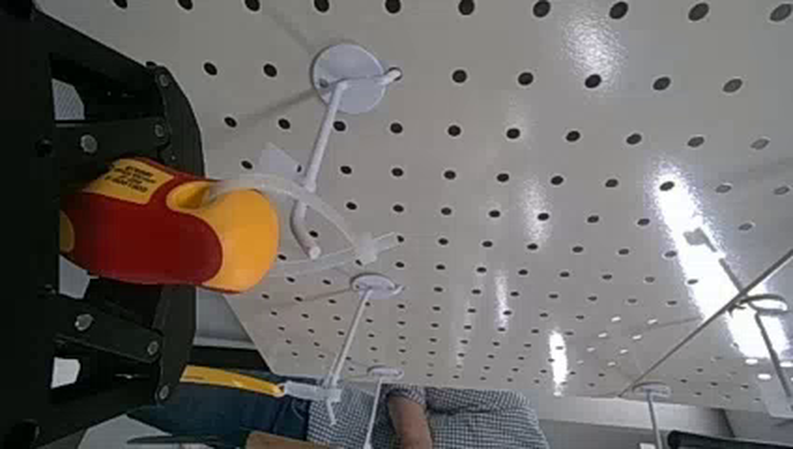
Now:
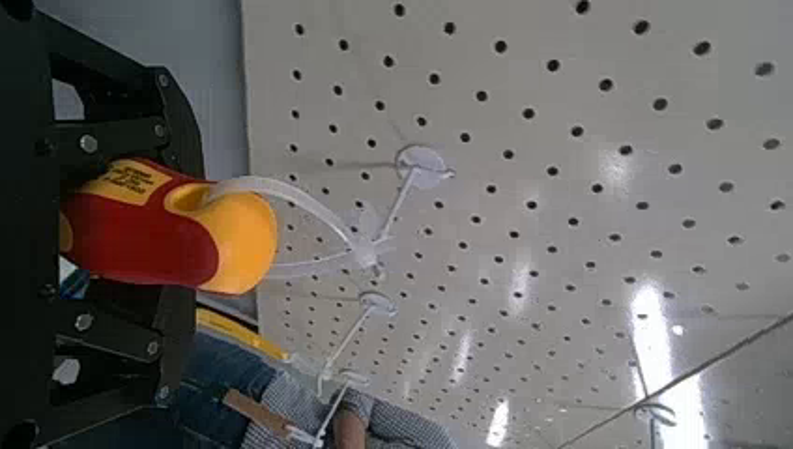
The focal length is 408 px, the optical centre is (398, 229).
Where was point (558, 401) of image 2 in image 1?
[629, 328]
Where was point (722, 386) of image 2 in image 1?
out of view
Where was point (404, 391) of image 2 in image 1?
[446, 371]
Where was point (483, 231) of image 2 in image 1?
[469, 144]
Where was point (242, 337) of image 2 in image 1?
[222, 381]
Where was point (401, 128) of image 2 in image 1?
[298, 26]
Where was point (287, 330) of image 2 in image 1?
[290, 346]
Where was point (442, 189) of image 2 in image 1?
[392, 103]
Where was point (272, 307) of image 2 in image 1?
[262, 327]
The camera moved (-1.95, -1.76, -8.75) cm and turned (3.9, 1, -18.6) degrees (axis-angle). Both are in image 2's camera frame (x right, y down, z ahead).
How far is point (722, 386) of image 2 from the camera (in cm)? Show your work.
In image 1: out of view, so can't triangulate
Depth by eye ≈ 32.6 cm
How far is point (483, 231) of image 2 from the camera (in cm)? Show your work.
In image 1: (469, 144)
Lens distortion: small
Without the rotation = (469, 144) rotated by (-3.9, -1, 18.6) degrees = (480, 198)
Parallax in y = 198 - 231 = -33 px
Pixels from centre = 198 - 229 = -31 px
Depth = (focal length * move down - pixels from centre * move ahead) / parallax = (408 * (-1.76) - (-31) * (-8.75)) / (-33) = (-718.08 - 271.25) / (-33) = -989.33 / (-33) = 30.0 cm
